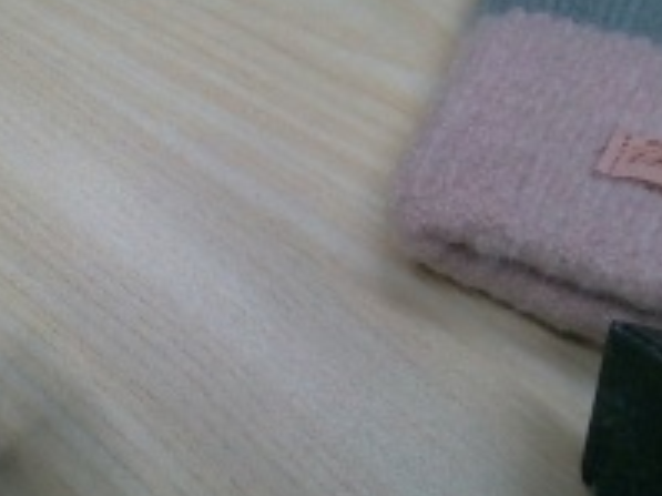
Find the distance between the spot at pixel (x=11, y=131) and the camera. 125mm, roughly.
Find the distance between the spot at pixel (x=367, y=221) and the camera. 124mm, roughly.
Find the distance between the spot at pixel (x=148, y=321) and the camera. 108mm, roughly.
Find the distance between the spot at pixel (x=410, y=284) and the camera. 118mm, roughly.
Find the distance between the spot at pixel (x=4, y=384) and the camera. 99mm, roughly.
Find the distance between the spot at pixel (x=317, y=78) and the camera. 140mm, roughly.
